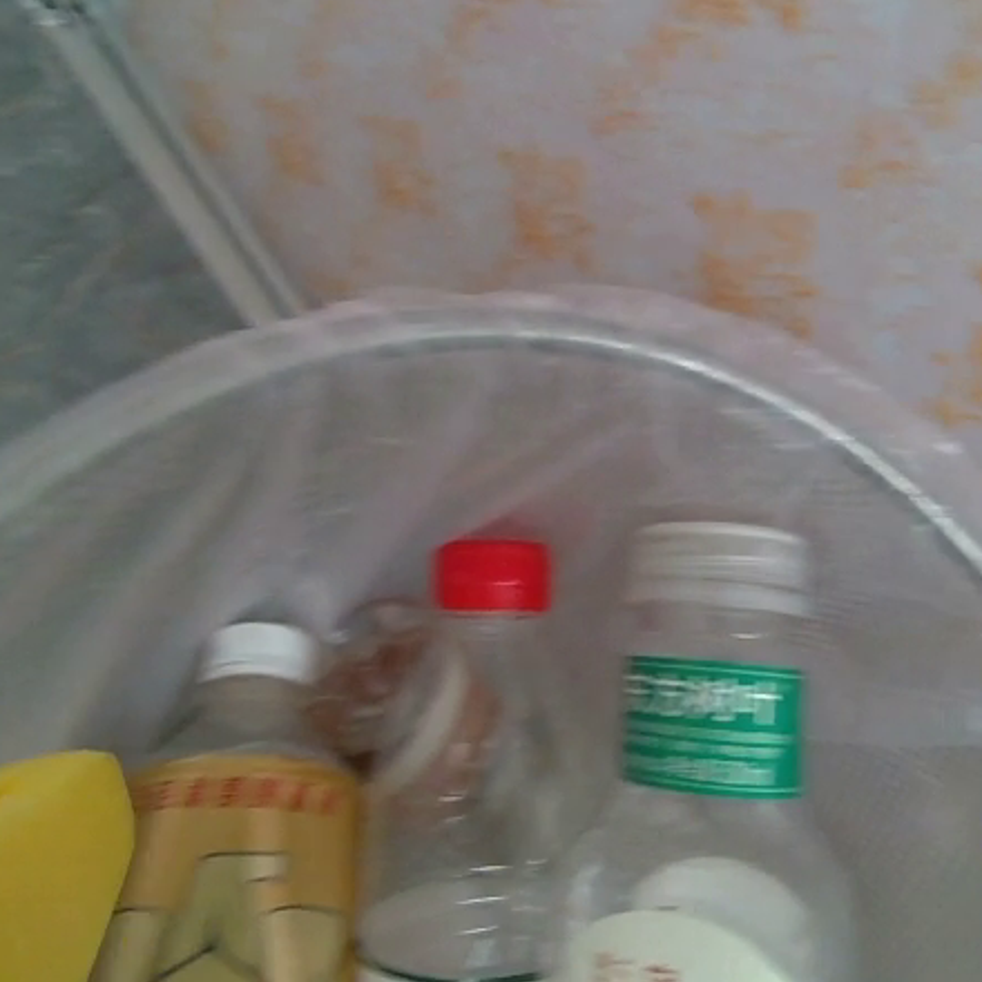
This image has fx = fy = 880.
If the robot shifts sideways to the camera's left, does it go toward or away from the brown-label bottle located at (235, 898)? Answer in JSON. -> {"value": "toward"}
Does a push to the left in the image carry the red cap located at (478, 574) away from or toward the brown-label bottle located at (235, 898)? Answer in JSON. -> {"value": "toward"}
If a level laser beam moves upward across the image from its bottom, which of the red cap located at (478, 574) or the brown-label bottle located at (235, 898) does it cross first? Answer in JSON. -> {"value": "the brown-label bottle"}
